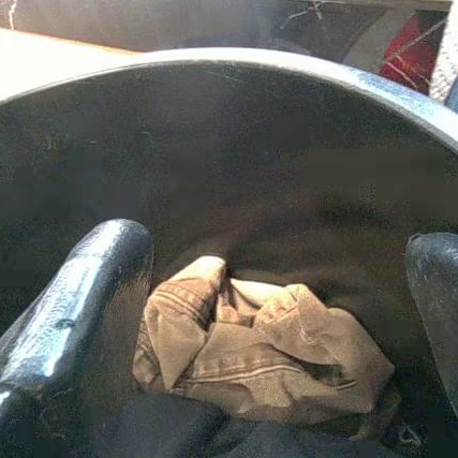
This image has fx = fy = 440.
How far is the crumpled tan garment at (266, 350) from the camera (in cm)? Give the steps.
Physical span ≈ 7.6 cm
Edge pixels: (245, 420), (286, 286)
Span in pixels = √((286 - 245)² + (420 - 286)²) = 140 px
Depth = focal length × physical span / span in pixels = 440 × 7.6 / 140 = 23.9 cm
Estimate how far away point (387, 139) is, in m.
0.14
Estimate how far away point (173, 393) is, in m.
0.23
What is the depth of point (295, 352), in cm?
22.1
